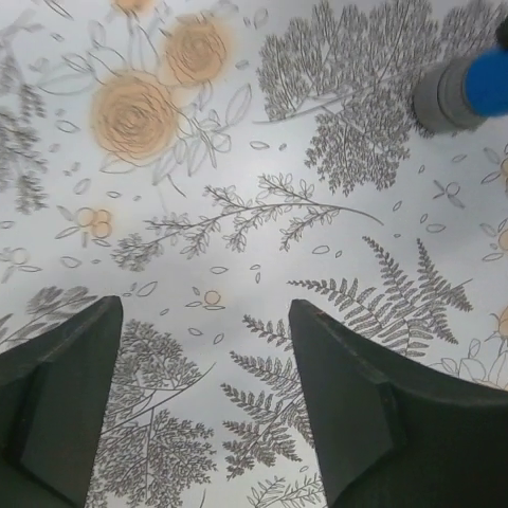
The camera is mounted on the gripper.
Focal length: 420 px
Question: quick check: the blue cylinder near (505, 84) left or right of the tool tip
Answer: Right

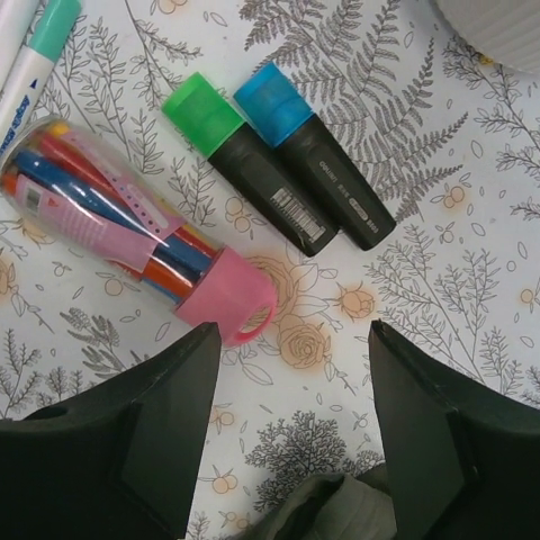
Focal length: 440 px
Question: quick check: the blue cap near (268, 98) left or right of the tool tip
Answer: Left

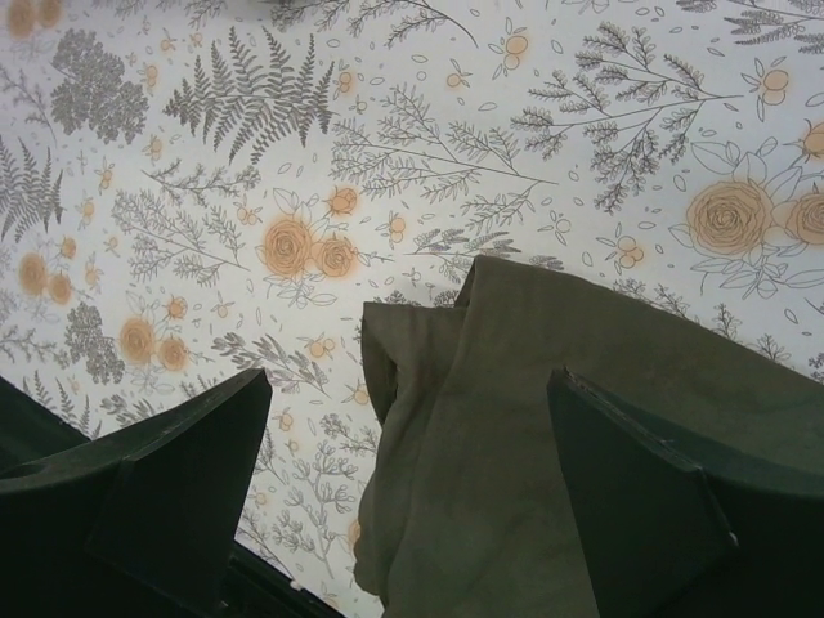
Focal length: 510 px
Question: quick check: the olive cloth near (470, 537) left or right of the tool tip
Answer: Right

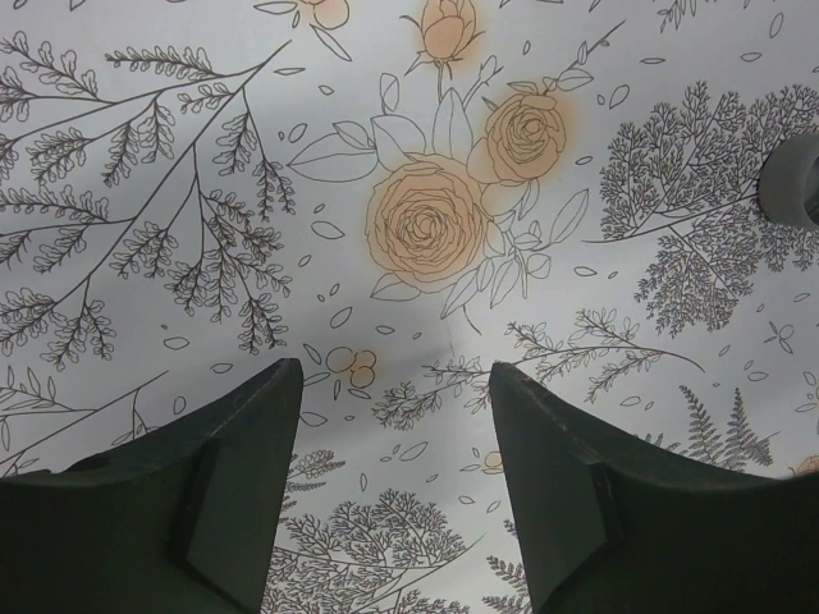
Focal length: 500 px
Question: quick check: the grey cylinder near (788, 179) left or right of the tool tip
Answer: Right

